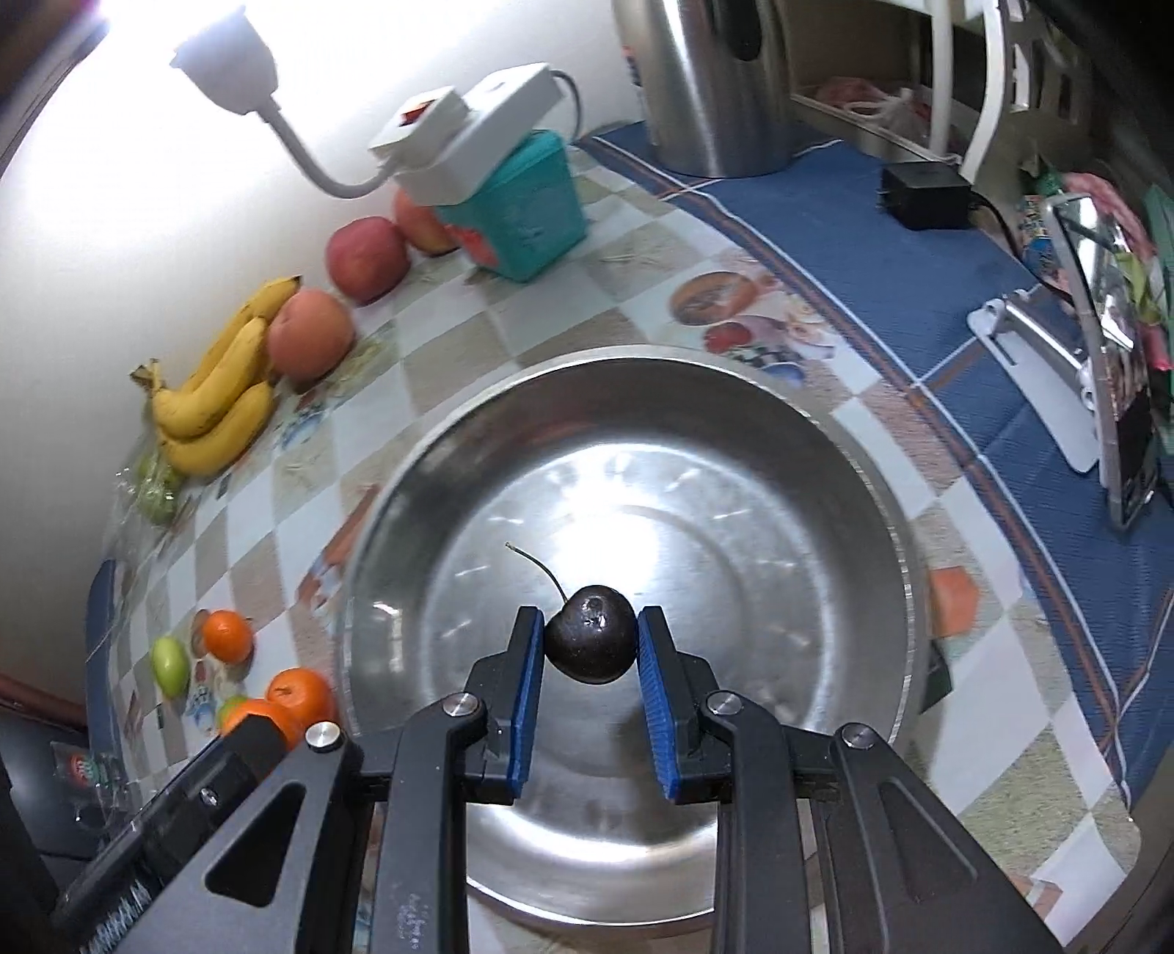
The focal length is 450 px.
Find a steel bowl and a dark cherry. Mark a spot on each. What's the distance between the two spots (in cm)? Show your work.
Steel bowl: at (907, 588), depth ≈ 11.9 cm
Dark cherry: at (591, 644), depth ≈ 11.8 cm
Gap in the image plane ≈ 10.5 cm
Depth gap = 11.9 - 11.8 = 0.1 cm
Straight-line distance = sqrt(gap in the image plane^2 + depth gap^2) = sqrt(10.5^2 + 0.1^2) = 10.5 cm
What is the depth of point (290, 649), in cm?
22.2
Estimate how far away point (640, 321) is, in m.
0.231
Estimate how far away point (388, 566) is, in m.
0.195
